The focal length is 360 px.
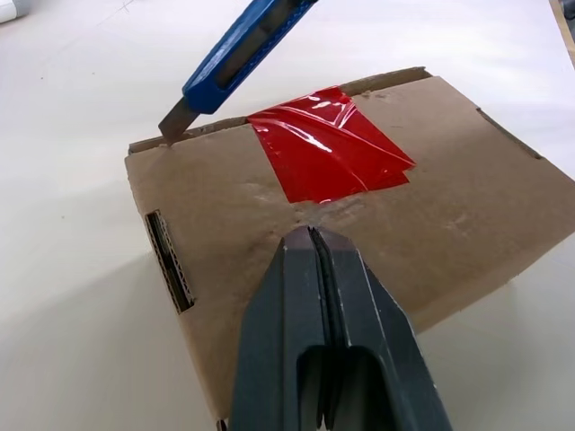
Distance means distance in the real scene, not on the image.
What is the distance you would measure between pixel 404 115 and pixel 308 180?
5.4 cm

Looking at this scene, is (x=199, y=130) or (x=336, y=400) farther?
(x=199, y=130)

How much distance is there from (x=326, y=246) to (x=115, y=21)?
305mm

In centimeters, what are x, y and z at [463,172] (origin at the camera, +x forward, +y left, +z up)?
(12.4, -6.3, 1.5)

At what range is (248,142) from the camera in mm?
129

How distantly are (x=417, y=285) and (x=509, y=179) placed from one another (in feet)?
0.19

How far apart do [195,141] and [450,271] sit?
0.10 meters

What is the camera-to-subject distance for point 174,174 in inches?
4.71

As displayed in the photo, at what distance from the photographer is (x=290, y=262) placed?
77 millimetres

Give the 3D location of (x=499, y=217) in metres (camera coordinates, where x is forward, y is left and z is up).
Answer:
(0.112, -0.069, -0.001)

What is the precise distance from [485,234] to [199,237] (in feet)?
0.29

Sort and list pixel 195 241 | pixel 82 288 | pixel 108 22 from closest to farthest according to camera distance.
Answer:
pixel 195 241, pixel 82 288, pixel 108 22

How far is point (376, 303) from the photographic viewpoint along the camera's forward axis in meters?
0.07

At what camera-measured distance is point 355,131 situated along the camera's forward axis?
13.5 cm

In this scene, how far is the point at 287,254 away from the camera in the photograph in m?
0.08

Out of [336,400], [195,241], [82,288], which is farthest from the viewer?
[82,288]

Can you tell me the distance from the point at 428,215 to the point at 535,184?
0.145 ft

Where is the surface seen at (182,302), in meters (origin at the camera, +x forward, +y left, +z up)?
(0.092, 0.027, -0.022)

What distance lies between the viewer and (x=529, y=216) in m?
0.11

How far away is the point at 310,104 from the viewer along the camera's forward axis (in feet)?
0.47

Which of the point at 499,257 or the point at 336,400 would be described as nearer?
the point at 336,400

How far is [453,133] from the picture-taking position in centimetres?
13.7

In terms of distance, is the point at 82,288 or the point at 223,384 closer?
the point at 223,384
